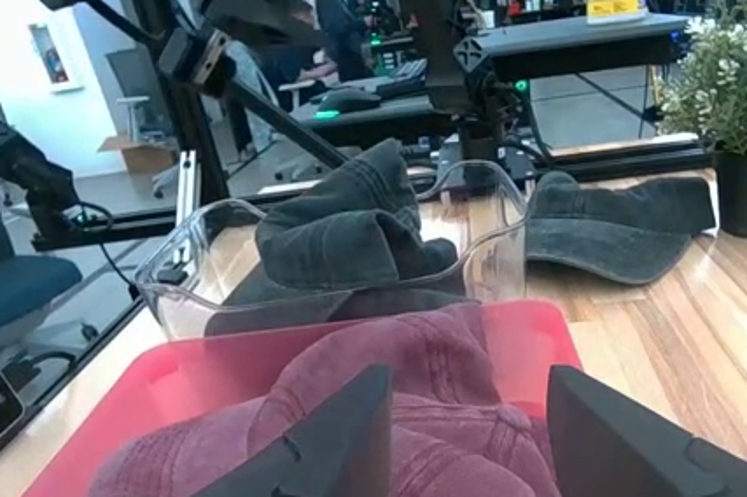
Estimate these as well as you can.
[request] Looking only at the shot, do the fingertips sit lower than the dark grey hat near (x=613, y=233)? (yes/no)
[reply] Yes.
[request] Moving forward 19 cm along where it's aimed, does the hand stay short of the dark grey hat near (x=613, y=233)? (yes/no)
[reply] Yes
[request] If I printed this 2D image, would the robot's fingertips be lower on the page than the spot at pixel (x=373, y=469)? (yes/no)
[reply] No.
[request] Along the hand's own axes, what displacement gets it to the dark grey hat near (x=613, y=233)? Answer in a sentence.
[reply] Shift 15.3 cm to the right, 6.9 cm down and 37.9 cm forward.
